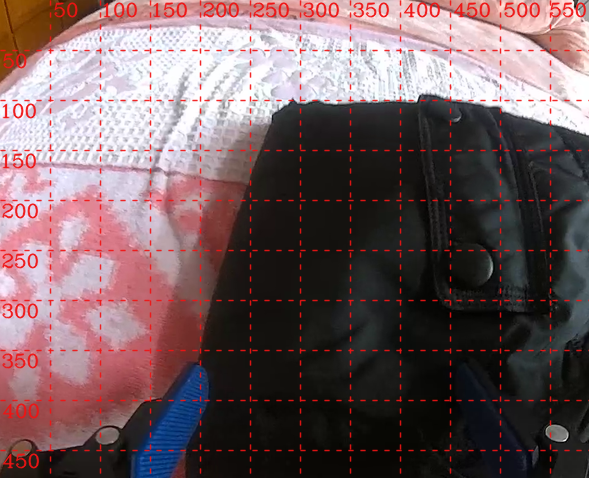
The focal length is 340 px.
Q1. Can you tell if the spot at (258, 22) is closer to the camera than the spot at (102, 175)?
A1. No.

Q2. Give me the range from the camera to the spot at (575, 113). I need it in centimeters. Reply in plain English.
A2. 40.7 cm.

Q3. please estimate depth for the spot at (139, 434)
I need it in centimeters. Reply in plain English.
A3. I'd say 6.9 cm.

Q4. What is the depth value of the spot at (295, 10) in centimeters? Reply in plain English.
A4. Roughly 50.8 cm.

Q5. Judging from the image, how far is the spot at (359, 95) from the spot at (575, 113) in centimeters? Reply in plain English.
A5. Approximately 40.9 cm.

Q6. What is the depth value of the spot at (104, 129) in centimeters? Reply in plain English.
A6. About 27.5 cm from the camera.

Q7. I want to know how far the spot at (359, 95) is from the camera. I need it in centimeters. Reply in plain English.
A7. It's about 32.2 cm away.

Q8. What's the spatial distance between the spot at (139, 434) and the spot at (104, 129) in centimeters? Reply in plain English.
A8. 28.9 cm or so.

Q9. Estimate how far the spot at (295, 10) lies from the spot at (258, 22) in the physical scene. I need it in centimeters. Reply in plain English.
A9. I'd say 11.7 cm.

